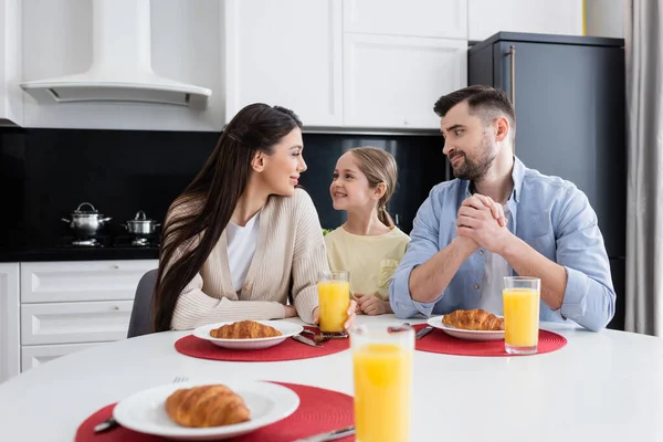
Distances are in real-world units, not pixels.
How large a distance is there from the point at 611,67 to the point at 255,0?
1850mm

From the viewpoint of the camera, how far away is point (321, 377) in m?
1.03

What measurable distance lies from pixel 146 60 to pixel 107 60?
0.62 ft

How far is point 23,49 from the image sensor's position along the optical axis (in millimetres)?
3334

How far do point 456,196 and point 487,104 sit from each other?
0.97 ft

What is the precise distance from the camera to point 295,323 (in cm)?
156

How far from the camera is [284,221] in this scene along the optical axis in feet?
5.97

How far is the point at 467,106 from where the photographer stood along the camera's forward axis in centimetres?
197

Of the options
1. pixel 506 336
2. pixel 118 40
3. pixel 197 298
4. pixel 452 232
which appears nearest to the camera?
pixel 506 336

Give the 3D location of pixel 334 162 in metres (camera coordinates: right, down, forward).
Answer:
(0.02, -0.33, 3.73)

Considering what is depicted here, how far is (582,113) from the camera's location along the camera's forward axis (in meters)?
3.32

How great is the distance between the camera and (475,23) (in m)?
3.50

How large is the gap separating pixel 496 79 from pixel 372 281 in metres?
1.53

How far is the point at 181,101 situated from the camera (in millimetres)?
3475

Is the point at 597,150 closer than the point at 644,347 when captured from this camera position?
No

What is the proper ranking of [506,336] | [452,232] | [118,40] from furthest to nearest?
[118,40] → [452,232] → [506,336]

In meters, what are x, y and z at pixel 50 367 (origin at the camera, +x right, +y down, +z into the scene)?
(-0.48, 0.25, 1.12)

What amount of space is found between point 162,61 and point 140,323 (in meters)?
2.16

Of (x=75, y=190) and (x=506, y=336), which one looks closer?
(x=506, y=336)

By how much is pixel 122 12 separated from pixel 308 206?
1.90 metres

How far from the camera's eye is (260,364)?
112 centimetres

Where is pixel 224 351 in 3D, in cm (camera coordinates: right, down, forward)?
(-20, 24, 120)

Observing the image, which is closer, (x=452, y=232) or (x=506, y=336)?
(x=506, y=336)
